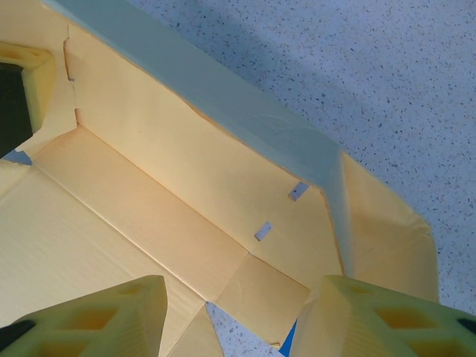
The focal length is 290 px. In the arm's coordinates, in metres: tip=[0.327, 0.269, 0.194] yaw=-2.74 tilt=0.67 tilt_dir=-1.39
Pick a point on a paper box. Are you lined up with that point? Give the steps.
Paper box: at (182, 170)
Going straight down, the gripper lands at: (217, 264)
Gap right in the image ≈ -0.022 m
Gap up in the image ≈ 0.057 m
Image right, in the arm's axes = (cos(yaw), sin(yaw)) = (cos(-2.74), sin(-2.74)) = (-0.920, -0.391)
Image up, in the arm's axes = (-sin(yaw), cos(yaw)) = (0.391, -0.920)
Move = gap right × image right + gap up × image up = -0.022 × (-0.920, -0.391) + 0.057 × (0.391, -0.920) = (0.043, -0.044) m
New position = tip + move = (0.327, 0.269) + (0.043, -0.044) = (0.370, 0.225) m
Length of the move = √(0.043² + (-0.044)²) = 0.062 m
Lined up (within 0.02 m)? 0.062 ≥ 0.02, so no
